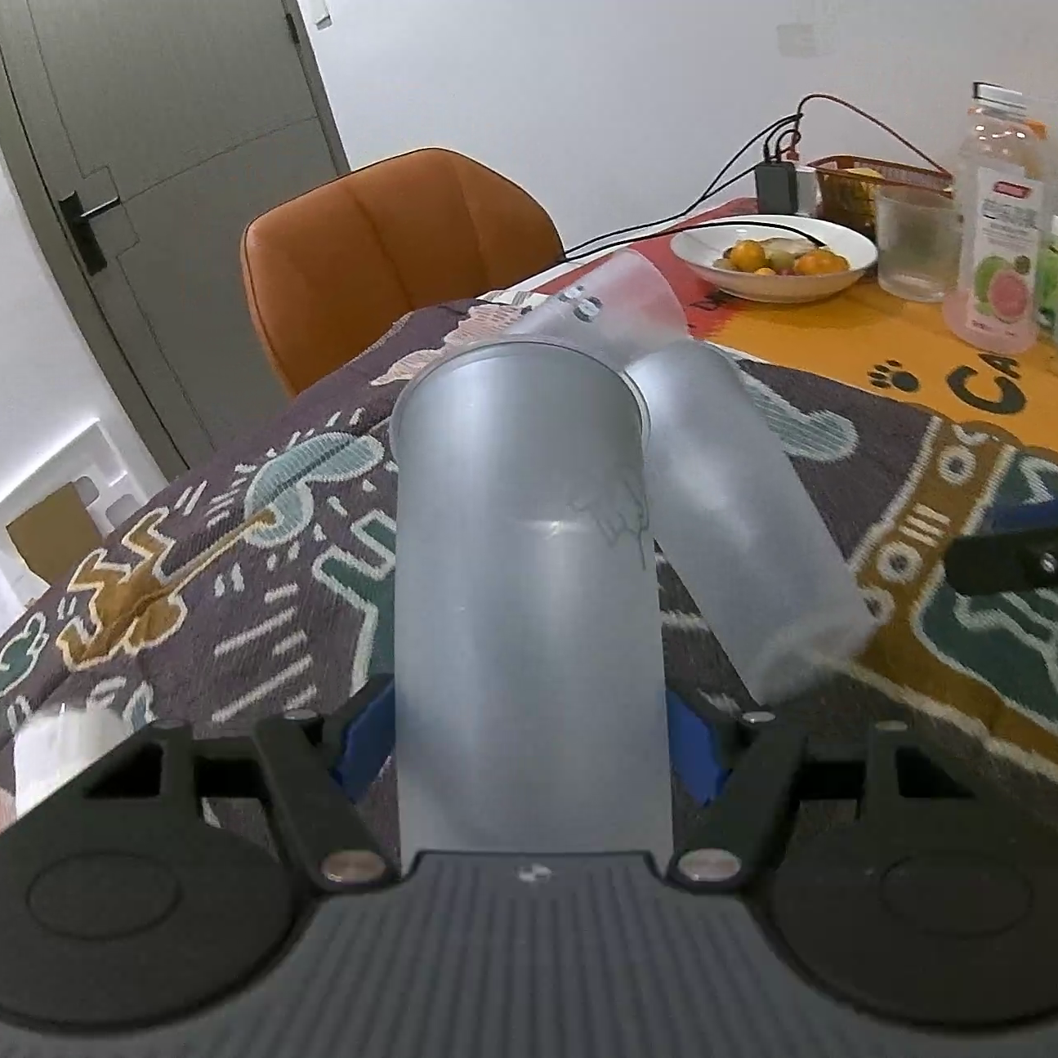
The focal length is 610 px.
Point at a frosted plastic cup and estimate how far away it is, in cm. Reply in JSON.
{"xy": [527, 615], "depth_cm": 12.7}
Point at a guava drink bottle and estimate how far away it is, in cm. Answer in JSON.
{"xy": [1008, 261], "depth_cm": 31.4}
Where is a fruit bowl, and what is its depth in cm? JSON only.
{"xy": [703, 246], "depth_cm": 53.3}
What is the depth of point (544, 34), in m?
0.79
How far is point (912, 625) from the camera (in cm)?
22.1
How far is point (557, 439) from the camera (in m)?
0.15
